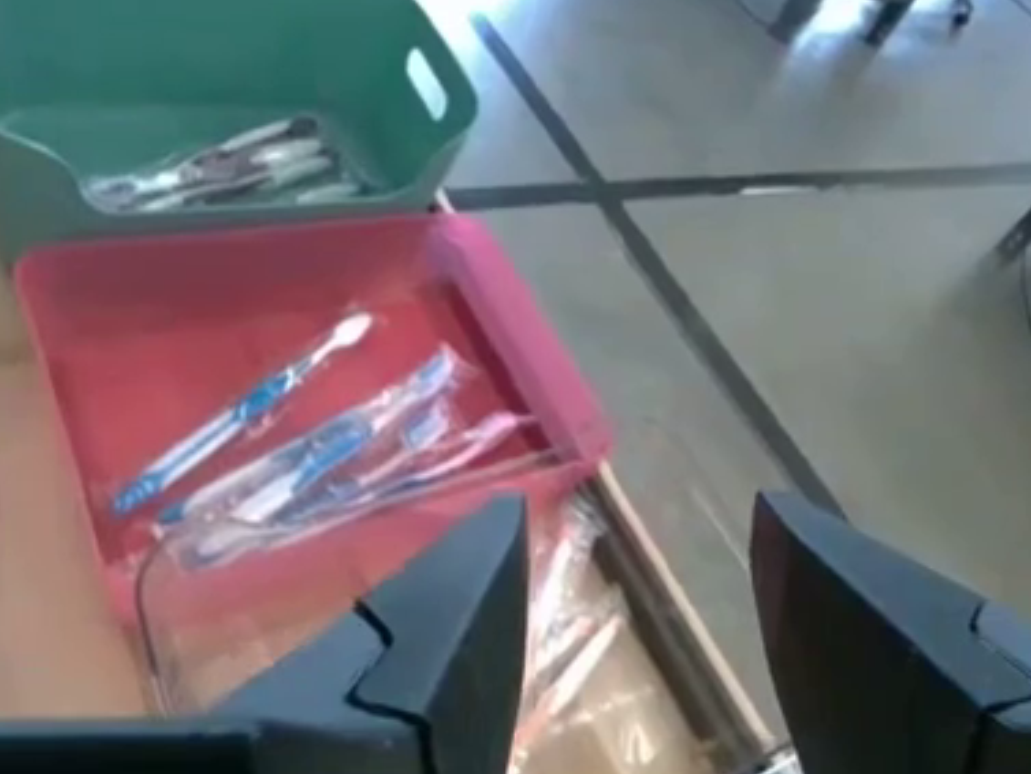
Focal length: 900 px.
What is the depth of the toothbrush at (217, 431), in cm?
49.7
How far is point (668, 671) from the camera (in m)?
0.468
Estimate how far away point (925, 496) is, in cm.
199.2
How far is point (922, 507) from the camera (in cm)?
196.1
